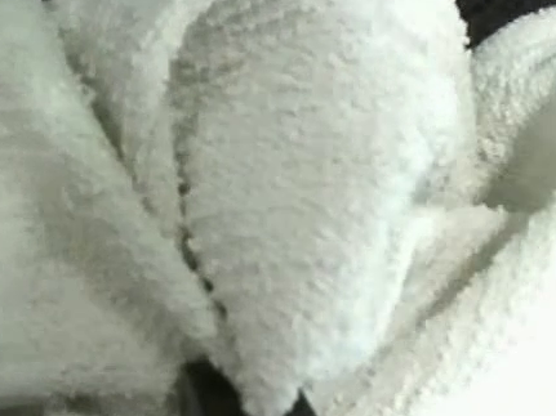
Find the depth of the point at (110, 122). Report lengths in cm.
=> ~17.3 cm
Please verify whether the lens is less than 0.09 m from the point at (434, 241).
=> no
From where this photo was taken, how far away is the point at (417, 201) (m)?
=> ~0.178 m
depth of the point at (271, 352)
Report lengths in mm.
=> ~153 mm
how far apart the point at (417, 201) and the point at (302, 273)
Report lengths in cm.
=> ~3.0 cm
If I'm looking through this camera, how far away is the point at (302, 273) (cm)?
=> ~15.8 cm
